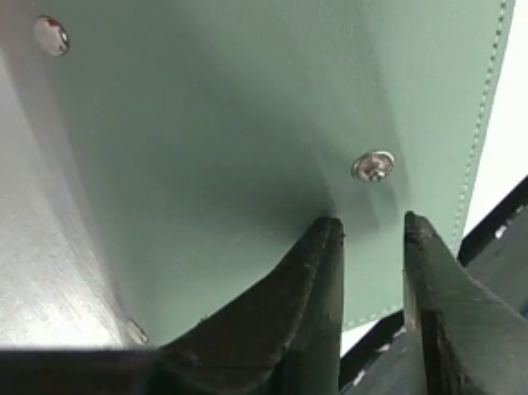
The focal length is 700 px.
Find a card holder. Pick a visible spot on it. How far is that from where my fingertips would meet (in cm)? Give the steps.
Where the fingertips would meet: at (371, 234), depth ~ 14.9 cm
Card holder: at (240, 72), depth ~ 11.7 cm
Ahead = object depth - fingertip depth = 11.7 - 14.9 = -3.2 cm
Right of the fingertips ~ -2.2 cm
Down from the fingertips ~ -3.1 cm
Total distance = sqrt(ahead**2 + right**2 + down**2) = sqrt((-3.2)**2 + (-2.2)**2 + (-3.1)**2) = 5.0 cm
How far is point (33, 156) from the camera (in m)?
0.13
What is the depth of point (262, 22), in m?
0.11
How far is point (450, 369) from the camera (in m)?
0.07
